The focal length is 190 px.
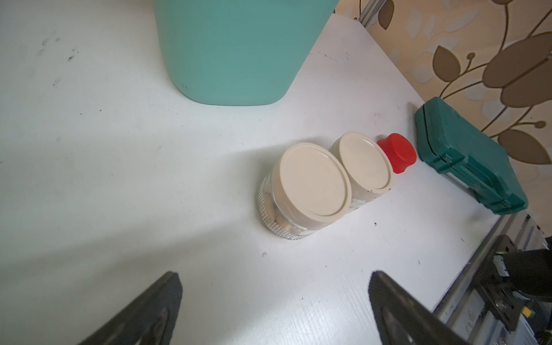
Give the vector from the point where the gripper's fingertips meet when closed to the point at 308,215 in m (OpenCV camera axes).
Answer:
(0.028, -0.016, 0.068)

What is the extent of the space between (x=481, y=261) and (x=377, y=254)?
0.24 m

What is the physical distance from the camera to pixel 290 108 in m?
0.33

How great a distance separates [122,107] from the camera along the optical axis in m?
0.22

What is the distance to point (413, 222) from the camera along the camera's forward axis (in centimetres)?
32.0

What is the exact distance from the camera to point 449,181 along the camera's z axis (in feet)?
1.40

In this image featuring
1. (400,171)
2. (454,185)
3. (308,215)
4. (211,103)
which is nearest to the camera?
(308,215)

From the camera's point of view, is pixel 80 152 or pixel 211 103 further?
pixel 211 103

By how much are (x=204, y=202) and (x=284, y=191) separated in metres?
0.09

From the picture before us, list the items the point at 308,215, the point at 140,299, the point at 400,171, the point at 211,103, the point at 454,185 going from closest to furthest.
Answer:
the point at 140,299, the point at 308,215, the point at 211,103, the point at 400,171, the point at 454,185

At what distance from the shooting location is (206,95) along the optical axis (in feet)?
0.82

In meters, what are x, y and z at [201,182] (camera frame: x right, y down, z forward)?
(-0.082, 0.011, 0.212)

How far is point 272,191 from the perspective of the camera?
0.595ft

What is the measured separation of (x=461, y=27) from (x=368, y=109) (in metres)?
0.43

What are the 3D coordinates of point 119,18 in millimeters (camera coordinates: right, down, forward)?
(-223, -207, 275)

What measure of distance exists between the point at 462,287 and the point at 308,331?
0.905 ft

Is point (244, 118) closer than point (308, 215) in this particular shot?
No

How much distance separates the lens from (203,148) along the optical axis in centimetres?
23.3

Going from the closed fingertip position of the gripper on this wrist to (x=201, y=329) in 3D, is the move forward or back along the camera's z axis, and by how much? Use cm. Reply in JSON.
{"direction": "forward", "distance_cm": 6.3}

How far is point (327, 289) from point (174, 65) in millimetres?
295

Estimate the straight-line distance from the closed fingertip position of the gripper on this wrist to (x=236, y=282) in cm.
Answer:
10.6

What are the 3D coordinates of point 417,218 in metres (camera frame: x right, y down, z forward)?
(0.242, 0.074, 0.328)

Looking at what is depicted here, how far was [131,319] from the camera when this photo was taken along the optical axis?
0.06 m

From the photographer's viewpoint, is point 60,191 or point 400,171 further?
point 400,171

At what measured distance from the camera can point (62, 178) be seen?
0.550 feet

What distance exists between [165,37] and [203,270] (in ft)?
0.74

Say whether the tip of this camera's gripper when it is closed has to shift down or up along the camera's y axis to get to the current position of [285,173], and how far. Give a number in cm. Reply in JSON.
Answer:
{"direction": "up", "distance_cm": 4.9}
